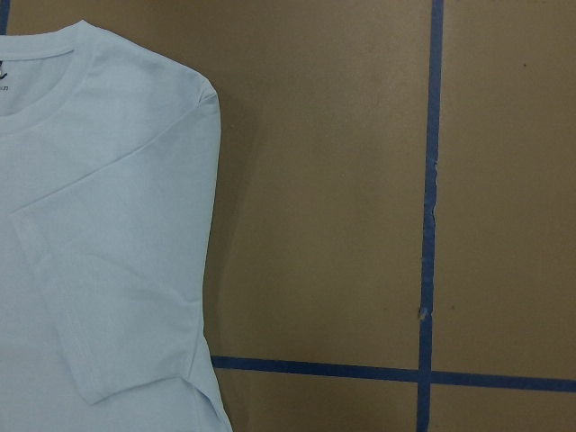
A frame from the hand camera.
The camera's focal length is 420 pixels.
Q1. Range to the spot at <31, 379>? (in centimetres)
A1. 35.5

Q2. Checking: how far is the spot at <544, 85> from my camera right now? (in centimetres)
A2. 35.3

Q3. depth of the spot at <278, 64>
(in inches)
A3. 14.6

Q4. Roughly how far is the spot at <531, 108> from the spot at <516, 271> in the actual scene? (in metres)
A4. 0.138

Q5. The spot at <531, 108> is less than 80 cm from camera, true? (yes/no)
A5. Yes

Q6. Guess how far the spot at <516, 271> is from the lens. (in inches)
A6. 13.4

